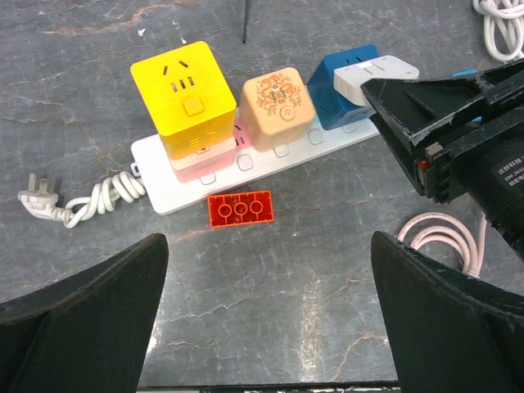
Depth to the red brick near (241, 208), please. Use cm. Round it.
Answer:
37 centimetres
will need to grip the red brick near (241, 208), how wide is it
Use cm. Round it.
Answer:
3 centimetres
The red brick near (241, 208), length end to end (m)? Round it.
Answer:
0.07 metres
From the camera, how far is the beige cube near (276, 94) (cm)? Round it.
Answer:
32 centimetres
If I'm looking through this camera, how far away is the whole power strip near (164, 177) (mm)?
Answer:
353 millimetres
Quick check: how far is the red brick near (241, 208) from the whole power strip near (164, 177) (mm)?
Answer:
82 millimetres
